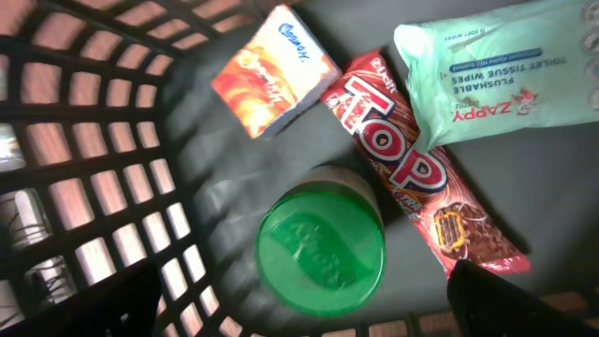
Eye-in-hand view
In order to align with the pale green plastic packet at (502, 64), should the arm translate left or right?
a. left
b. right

b

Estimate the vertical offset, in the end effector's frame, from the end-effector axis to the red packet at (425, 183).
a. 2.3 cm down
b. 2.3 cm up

a

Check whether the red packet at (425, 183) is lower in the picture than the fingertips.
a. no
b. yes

a

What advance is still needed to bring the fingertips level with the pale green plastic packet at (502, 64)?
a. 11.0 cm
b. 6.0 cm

a

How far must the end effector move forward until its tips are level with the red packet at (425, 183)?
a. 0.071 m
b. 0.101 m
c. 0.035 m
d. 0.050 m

b

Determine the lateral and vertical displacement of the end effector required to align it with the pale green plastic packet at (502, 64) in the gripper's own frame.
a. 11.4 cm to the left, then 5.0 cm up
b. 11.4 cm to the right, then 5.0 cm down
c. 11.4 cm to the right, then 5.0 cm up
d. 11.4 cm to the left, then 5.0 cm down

c

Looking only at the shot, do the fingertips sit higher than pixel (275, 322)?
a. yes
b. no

a

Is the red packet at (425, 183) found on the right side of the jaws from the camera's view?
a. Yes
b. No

a

